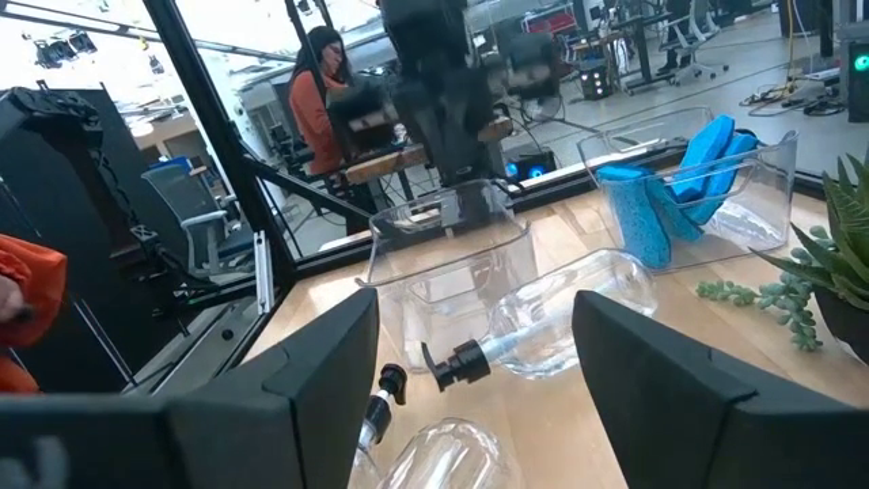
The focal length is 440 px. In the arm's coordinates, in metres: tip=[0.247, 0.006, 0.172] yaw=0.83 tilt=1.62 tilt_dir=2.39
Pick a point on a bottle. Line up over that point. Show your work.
Bottle: pixel (526, 344)
Going straight down, the gripper lands: below the picture
Gap right in the picture: about 0.020 m
Gap up in the picture: about 0.216 m
Picture right, in the arm's axes = (cos(yaw), sin(yaw)) = (cos(0.83), sin(0.83)) = (0.675, 0.738)
Picture up, in the arm's axes = (-sin(yaw), cos(yaw)) = (-0.738, 0.675)
Move = gap right * picture right + gap up * picture up = 0.020 * (0.675, 0.738) + 0.216 * (-0.738, 0.675) = (-0.146, 0.161) m
Target = tip + move = (0.247, 0.006) + (-0.146, 0.161) = (0.101, 0.167) m
Distance to move = sqrt((-0.146)^2 + 0.161^2) = 0.217 m
Lined up before the move (within 0.02 m)? 0.217 >= 0.02, so no
